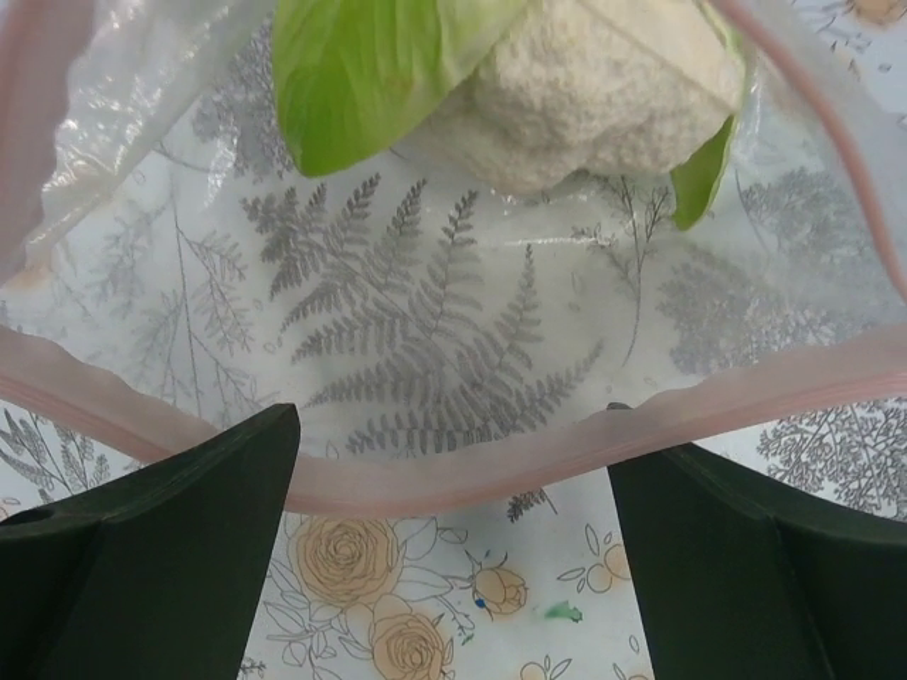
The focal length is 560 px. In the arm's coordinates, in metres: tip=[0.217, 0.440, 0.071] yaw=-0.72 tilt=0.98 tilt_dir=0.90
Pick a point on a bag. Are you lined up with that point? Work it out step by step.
Bag: at (819, 155)
Where the gripper would land, going straight down: (462, 413)
Gap right in the image ≈ 0.128 m
Gap up in the image ≈ 0.092 m
Image right, in the arm's axes = (cos(yaw), sin(yaw)) = (cos(-0.72), sin(-0.72)) = (0.752, -0.659)
Image up, in the arm's axes = (-sin(yaw), cos(yaw)) = (0.659, 0.752)
Move = gap right · image right + gap up · image up = 0.128 · (0.752, -0.659) + 0.092 · (0.659, 0.752) = (0.157, -0.015) m
Goal = tip + move = (0.217, 0.440) + (0.157, -0.015) = (0.374, 0.425) m
Length of the move = √(0.157² + (-0.015)²) = 0.158 m
Lined up (within 0.02 m)? 0.158 ≥ 0.02, so no
